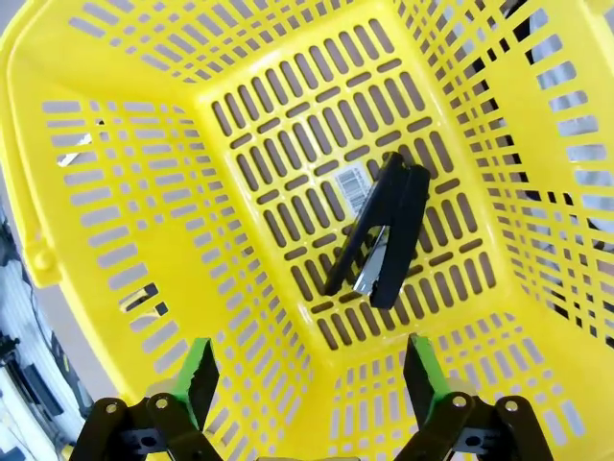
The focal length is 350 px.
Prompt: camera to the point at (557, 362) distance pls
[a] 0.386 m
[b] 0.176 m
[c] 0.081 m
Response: b

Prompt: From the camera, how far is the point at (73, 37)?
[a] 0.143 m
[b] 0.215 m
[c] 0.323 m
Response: a

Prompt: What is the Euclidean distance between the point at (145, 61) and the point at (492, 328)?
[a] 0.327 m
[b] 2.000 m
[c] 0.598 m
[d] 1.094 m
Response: a

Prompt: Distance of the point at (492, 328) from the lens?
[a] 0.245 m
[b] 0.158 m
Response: a

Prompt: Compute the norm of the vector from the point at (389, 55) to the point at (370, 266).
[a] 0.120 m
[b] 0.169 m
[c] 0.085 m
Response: b

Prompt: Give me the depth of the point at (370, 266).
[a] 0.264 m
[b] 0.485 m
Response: a

